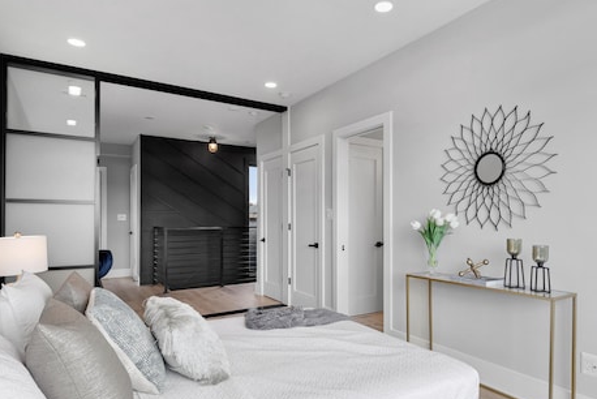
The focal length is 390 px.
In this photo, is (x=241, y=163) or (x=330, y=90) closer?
(x=330, y=90)

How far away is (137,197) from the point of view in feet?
22.8

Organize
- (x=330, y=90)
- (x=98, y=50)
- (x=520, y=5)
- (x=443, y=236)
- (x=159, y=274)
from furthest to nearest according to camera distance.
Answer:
(x=159, y=274) → (x=330, y=90) → (x=98, y=50) → (x=443, y=236) → (x=520, y=5)

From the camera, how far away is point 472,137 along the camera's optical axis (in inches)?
111

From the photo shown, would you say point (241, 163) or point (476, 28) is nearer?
point (476, 28)

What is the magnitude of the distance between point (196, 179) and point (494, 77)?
18.8ft

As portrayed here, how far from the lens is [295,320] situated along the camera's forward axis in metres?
2.46

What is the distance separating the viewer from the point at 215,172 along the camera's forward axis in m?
7.49

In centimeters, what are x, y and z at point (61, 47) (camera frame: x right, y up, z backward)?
(-203, 131, -355)

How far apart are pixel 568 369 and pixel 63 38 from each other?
4.42 m

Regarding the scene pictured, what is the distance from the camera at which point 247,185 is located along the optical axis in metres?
7.70

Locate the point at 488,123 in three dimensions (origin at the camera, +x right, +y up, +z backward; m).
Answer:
(1.37, 0.55, -2.71)

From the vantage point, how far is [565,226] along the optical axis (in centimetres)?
223

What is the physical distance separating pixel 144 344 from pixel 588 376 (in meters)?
2.39

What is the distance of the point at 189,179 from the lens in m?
7.29

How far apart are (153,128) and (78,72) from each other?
2.47 metres

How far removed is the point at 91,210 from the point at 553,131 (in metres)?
4.01

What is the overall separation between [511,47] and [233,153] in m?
5.75

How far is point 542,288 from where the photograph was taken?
2246mm

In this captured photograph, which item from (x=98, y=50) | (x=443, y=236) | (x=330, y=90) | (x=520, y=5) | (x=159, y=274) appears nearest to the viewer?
(x=520, y=5)

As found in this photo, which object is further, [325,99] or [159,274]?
[159,274]

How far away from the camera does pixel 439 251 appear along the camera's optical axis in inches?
119

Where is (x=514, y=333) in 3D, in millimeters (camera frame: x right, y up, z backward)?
(1468, -908, -2488)
